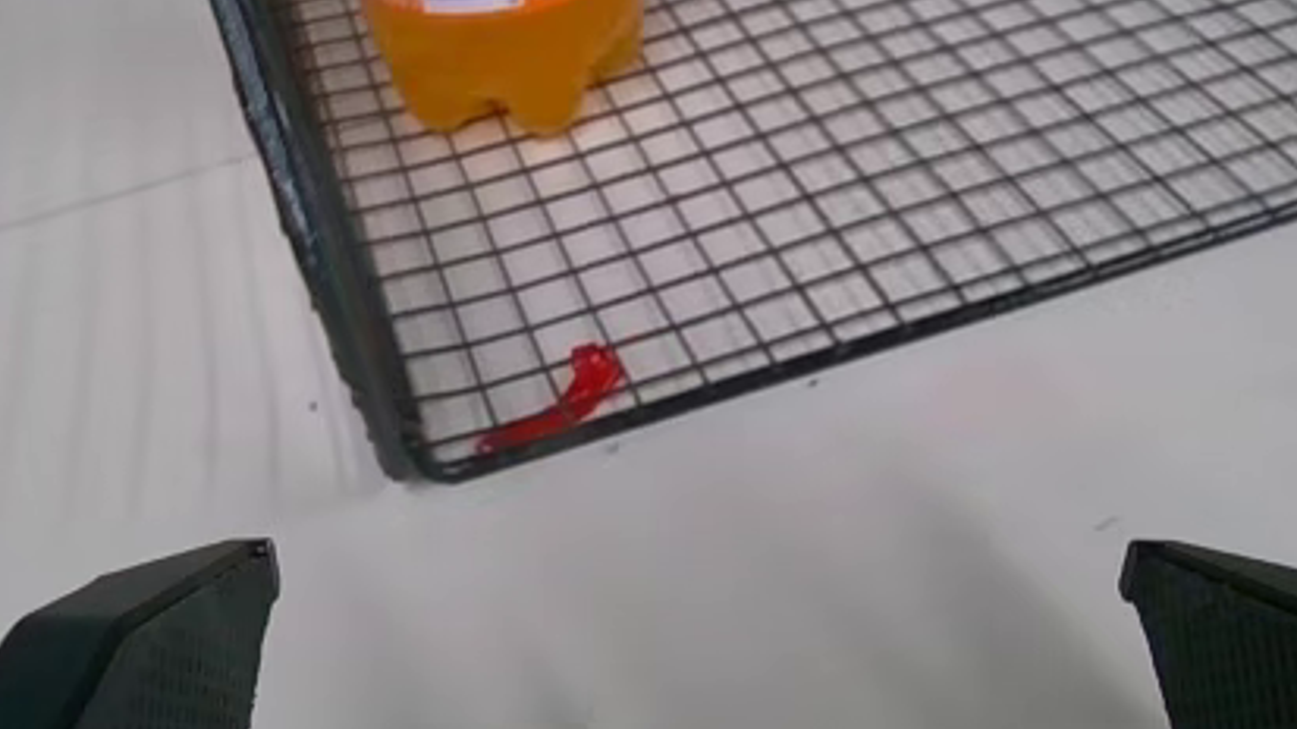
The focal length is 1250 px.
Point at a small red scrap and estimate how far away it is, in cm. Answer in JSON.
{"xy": [598, 369], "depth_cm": 22.8}
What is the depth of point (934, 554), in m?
0.193
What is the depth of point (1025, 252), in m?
0.238
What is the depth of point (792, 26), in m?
0.302
